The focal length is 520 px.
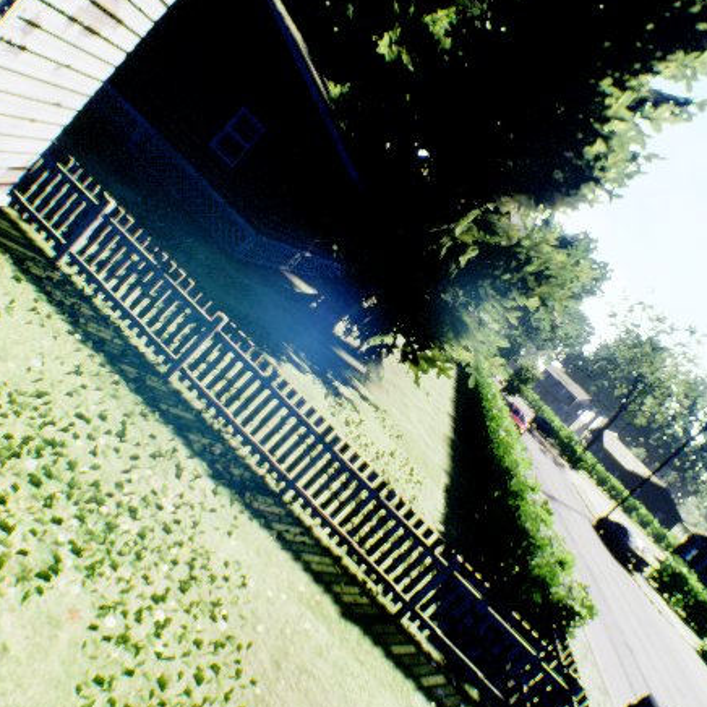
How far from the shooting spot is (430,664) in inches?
299

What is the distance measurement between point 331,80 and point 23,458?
25.8 m

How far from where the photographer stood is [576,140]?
13.7 m

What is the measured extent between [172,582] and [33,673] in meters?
1.51

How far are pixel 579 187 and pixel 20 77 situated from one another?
541 inches

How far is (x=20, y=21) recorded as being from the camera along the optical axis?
14.5 feet

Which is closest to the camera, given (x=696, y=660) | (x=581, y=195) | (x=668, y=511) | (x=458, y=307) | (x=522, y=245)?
(x=581, y=195)

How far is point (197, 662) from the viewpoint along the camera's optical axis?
196 inches

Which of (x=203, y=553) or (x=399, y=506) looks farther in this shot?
(x=399, y=506)

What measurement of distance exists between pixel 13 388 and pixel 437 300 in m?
12.9

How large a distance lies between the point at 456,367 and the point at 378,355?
1158 inches

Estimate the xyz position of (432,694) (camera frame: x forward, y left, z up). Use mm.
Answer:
(7076, -1105, -4533)

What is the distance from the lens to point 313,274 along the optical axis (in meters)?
25.2

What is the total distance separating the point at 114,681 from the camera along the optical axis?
436cm

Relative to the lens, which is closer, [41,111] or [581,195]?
[41,111]

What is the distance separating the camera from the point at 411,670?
7.15 meters

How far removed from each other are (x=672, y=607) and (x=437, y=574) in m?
33.1

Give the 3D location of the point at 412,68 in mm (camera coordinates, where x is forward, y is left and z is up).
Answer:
(16946, -2088, 9636)

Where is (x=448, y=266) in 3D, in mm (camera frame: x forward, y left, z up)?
(13546, -2612, 2332)

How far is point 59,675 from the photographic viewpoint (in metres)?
4.13

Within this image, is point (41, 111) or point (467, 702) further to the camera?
point (467, 702)

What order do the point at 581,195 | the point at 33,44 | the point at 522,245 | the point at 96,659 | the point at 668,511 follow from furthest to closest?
1. the point at 668,511
2. the point at 522,245
3. the point at 581,195
4. the point at 33,44
5. the point at 96,659

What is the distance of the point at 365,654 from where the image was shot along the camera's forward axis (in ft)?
22.1
